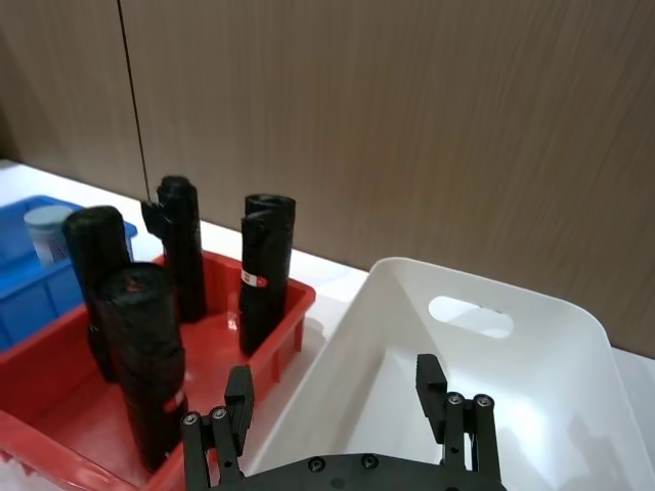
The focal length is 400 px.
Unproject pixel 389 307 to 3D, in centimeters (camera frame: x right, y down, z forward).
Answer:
(6.4, 6.1, 40.5)

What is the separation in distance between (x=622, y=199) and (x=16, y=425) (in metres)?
0.549

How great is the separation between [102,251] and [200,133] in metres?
0.330

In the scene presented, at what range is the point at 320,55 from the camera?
1.544ft

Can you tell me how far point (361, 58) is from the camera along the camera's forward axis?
453mm

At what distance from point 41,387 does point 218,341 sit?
0.516 ft

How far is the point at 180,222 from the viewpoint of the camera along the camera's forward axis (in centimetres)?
38.8

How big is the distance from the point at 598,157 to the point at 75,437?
0.540 meters

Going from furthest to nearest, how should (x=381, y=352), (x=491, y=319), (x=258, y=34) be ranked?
(x=258, y=34) > (x=381, y=352) > (x=491, y=319)

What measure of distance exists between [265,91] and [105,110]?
0.305 m

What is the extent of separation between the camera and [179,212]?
0.384 meters

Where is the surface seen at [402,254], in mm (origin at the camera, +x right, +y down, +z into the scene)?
(104, 11, 543)

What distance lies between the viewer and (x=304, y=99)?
50.3 cm

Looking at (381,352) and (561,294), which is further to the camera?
(561,294)

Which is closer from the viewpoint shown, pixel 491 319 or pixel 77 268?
pixel 77 268

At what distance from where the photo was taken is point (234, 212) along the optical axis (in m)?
0.631

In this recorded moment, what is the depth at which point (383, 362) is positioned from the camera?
42.4 cm

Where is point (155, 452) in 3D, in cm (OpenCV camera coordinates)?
(-12.3, 14.9, 28.7)

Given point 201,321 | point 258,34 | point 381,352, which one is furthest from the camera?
point 258,34

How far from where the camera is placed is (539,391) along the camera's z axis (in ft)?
1.223

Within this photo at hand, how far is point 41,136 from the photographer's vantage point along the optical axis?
736 millimetres

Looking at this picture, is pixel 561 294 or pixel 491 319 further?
pixel 561 294
